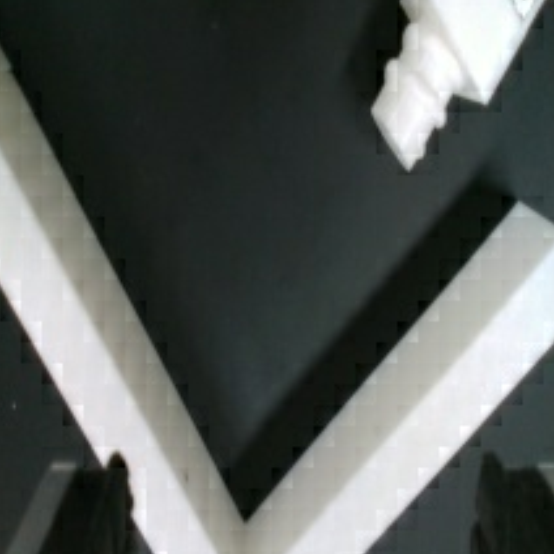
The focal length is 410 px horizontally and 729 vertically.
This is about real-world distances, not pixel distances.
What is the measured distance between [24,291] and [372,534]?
0.146 m

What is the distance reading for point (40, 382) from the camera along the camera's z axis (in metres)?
0.187

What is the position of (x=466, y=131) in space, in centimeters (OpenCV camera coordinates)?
(7.9, -3.4, 17.4)

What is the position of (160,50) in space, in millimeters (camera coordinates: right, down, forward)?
(-46, -50, 162)

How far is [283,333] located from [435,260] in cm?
7.0

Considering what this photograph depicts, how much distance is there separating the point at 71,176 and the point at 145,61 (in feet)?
0.133

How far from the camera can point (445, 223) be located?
0.181m

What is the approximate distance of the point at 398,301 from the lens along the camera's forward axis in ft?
0.610

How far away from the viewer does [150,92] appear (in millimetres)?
165

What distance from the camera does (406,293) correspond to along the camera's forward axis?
186 millimetres

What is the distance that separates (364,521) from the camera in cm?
17.4

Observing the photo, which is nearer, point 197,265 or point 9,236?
point 9,236

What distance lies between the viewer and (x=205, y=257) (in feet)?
0.583

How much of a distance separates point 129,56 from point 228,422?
9.8 cm

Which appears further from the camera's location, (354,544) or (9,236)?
(354,544)

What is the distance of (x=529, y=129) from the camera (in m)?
0.175

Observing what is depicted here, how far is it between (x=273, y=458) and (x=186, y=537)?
0.148 feet

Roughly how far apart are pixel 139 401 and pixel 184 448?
2.5 cm

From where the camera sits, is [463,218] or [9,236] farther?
[463,218]

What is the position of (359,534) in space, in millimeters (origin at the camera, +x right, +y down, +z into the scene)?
(35, 61, 175)

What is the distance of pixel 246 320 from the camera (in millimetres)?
184
